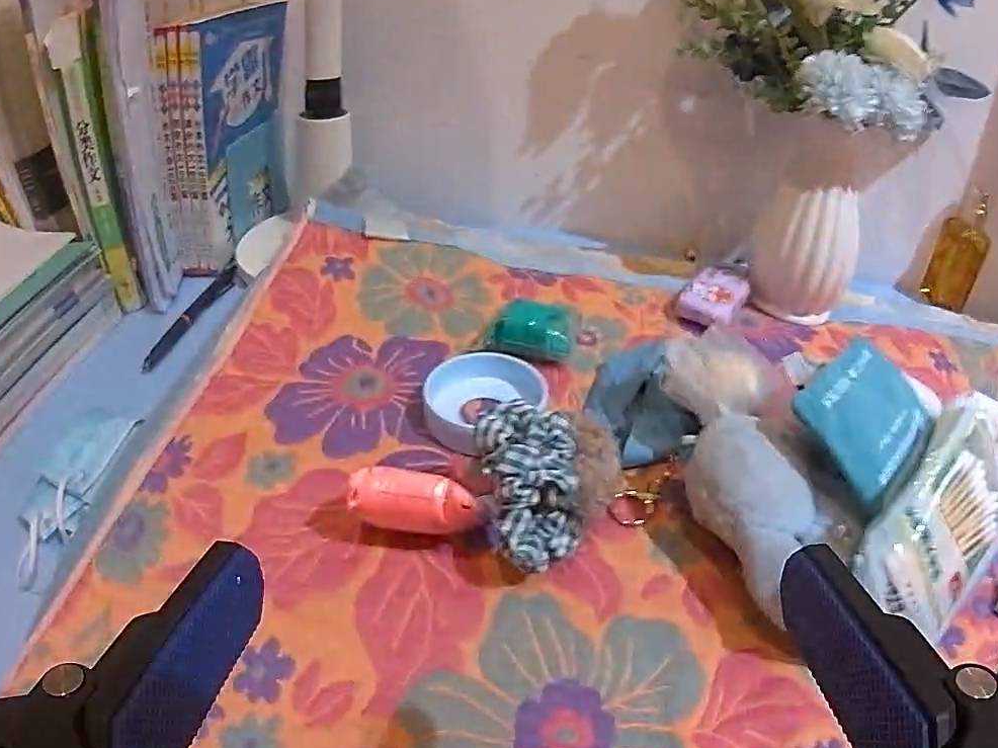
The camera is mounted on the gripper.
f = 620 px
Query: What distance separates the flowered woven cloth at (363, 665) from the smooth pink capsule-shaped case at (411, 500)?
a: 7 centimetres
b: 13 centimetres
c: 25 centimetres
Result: a
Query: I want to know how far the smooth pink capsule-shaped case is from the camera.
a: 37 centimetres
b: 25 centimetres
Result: b
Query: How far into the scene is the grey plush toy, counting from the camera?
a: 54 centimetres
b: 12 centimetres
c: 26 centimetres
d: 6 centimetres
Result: c
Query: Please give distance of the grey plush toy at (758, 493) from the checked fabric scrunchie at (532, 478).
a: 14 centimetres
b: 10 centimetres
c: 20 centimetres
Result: b
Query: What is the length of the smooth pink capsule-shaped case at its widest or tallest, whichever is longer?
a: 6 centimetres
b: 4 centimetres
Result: a
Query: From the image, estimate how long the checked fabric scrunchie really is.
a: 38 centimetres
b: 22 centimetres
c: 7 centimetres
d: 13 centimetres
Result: c
